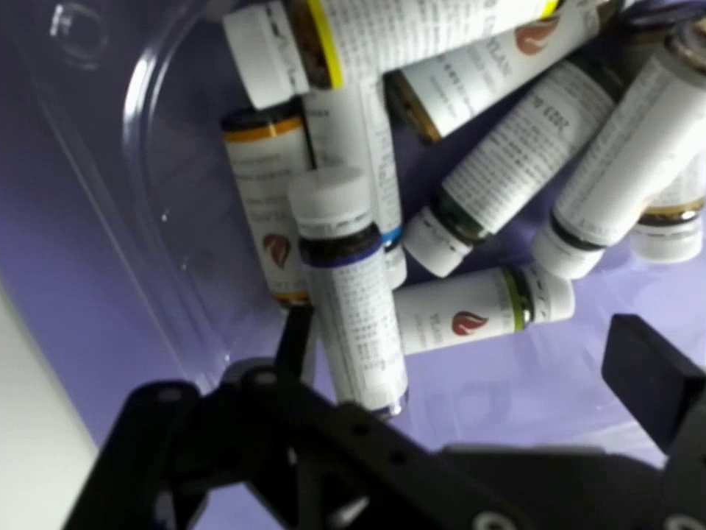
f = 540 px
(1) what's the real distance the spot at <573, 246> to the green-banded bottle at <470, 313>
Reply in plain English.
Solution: As the crow flies, the spot at <573, 246> to the green-banded bottle at <470, 313> is 0.039 m.
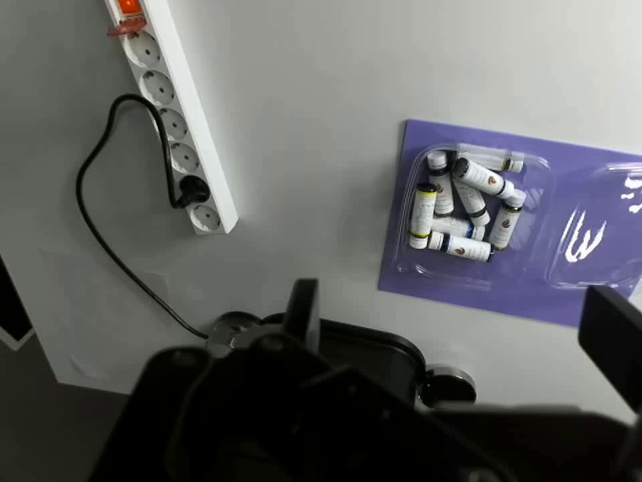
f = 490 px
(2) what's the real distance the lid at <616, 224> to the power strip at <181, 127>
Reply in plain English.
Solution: As the crow flies, the lid at <616, 224> to the power strip at <181, 127> is 0.530 m.
